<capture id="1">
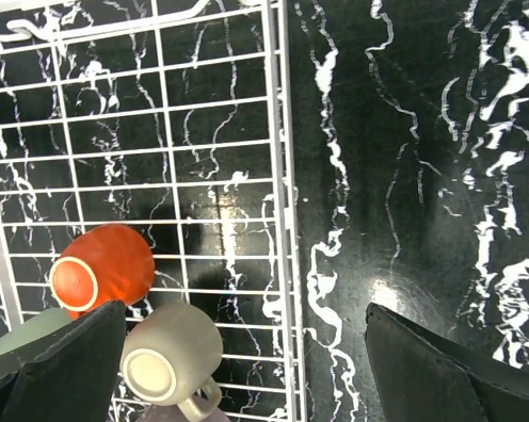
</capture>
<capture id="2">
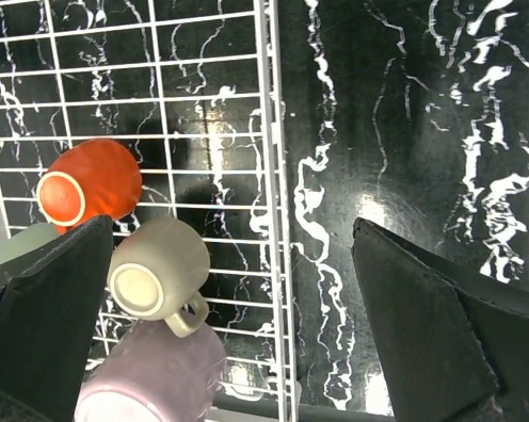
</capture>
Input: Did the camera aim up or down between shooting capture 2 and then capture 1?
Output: Up.
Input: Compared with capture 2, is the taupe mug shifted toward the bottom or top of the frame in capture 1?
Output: Bottom.
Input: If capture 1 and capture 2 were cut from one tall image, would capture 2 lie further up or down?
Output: Down.
